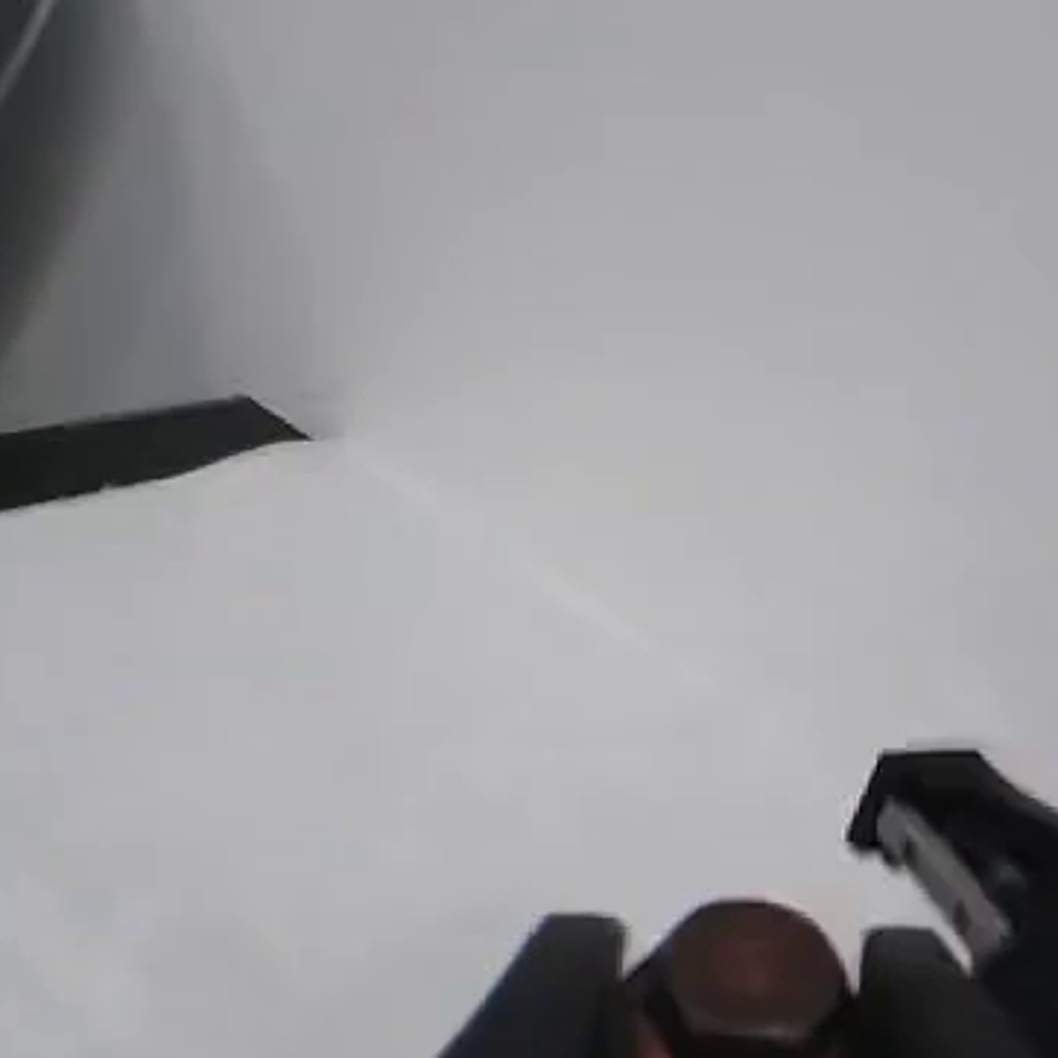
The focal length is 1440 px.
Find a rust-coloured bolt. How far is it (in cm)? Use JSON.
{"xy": [740, 995], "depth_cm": 10.5}
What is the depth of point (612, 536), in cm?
75.1
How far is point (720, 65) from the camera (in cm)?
64.0
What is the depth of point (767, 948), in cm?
10.9
